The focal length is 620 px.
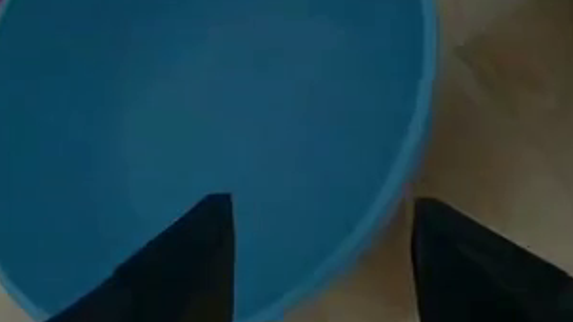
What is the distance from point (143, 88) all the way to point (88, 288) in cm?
7.5

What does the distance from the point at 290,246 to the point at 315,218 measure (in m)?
0.01

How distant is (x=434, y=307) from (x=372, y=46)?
11.1cm

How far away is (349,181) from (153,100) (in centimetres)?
7.9

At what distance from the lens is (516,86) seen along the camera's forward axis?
0.656ft

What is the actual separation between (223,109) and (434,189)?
2.99 inches

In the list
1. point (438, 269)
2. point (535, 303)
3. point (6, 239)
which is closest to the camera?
point (535, 303)

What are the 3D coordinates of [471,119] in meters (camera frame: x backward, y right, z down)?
(-0.203, 0.060, -0.014)

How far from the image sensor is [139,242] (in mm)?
201

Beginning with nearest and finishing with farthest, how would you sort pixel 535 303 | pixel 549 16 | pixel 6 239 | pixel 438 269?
1. pixel 535 303
2. pixel 438 269
3. pixel 6 239
4. pixel 549 16

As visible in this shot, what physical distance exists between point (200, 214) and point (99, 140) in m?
0.13

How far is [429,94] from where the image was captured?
135mm

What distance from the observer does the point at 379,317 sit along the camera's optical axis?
20.0cm

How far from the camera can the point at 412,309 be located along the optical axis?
196 millimetres

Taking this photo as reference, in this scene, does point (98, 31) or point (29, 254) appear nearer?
point (29, 254)

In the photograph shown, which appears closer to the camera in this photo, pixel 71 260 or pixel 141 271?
pixel 141 271

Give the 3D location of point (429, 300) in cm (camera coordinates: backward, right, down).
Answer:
(-9.6, 2.2, 2.1)

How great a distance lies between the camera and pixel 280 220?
19.3 cm

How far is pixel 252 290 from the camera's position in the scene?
17.2 centimetres

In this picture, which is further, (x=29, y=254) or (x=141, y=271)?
(x=29, y=254)

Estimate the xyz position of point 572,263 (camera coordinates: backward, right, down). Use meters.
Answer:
(-0.182, 0.081, 0.029)

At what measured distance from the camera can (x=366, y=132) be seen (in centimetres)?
18.9

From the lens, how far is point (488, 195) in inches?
7.69
